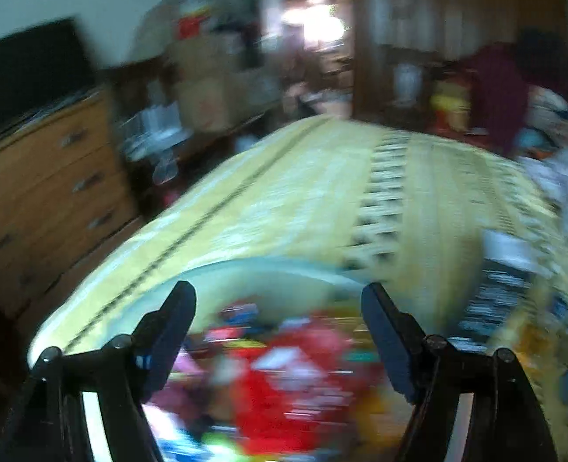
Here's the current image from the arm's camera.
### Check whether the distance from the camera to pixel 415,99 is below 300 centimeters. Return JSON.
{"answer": true}

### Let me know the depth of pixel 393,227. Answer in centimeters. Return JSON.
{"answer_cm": 55}

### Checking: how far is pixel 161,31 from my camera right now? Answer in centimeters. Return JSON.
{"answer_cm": 118}

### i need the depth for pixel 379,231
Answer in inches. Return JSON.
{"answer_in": 21}

